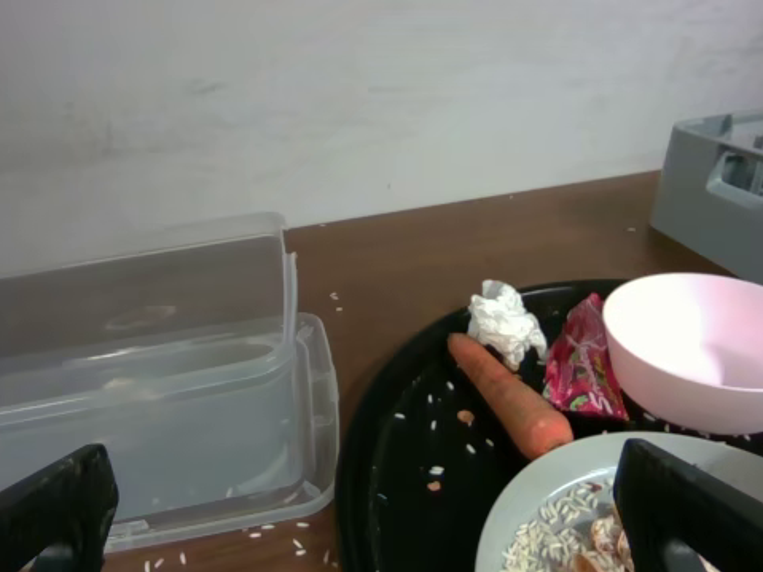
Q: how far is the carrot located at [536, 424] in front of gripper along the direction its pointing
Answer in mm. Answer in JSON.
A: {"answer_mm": 150}
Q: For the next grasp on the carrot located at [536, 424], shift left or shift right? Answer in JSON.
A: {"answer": "right"}
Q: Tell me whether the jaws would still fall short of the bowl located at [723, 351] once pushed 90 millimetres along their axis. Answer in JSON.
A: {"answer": true}
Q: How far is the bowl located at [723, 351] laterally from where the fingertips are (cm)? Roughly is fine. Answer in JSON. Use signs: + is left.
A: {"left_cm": -24}
